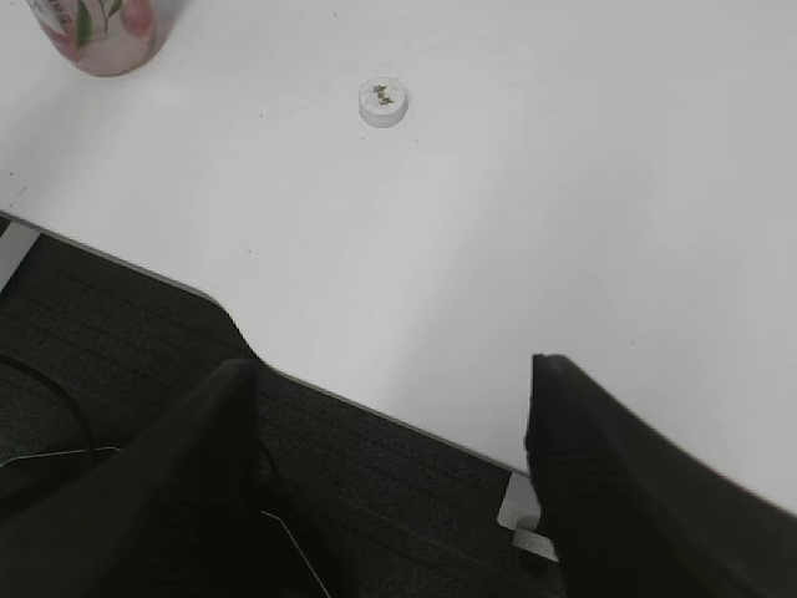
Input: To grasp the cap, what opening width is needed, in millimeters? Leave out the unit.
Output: 30
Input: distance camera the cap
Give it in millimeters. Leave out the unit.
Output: 371
